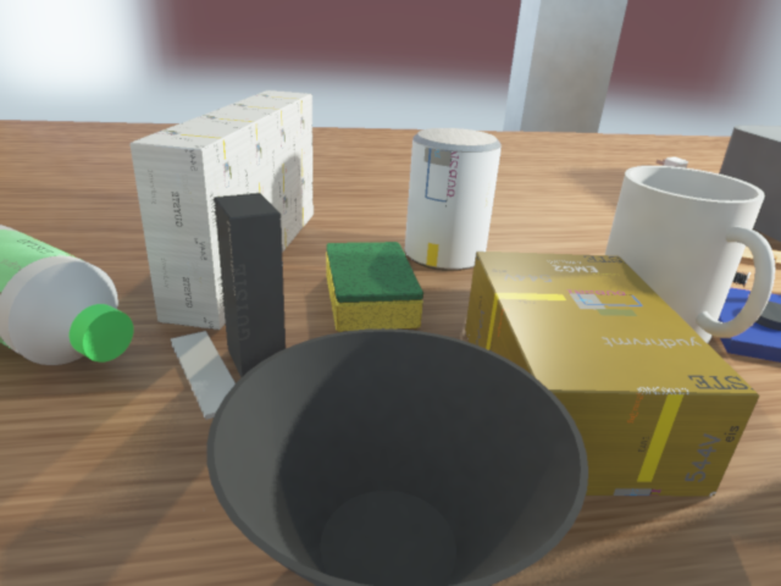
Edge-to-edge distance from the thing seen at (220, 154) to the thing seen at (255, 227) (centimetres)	2.6 centimeters
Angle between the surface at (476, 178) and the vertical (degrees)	0 deg
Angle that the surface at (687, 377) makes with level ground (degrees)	0 deg
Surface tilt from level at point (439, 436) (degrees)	60 deg
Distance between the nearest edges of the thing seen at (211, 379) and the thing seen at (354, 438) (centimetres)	8.0 centimeters
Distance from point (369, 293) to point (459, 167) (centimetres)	13.7 centimeters
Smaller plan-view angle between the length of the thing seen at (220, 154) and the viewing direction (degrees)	6 deg
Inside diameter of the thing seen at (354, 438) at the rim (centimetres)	12.8 centimeters
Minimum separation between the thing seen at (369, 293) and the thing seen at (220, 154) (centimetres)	5.0 centimeters
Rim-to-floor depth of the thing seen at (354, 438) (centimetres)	6.4 centimeters
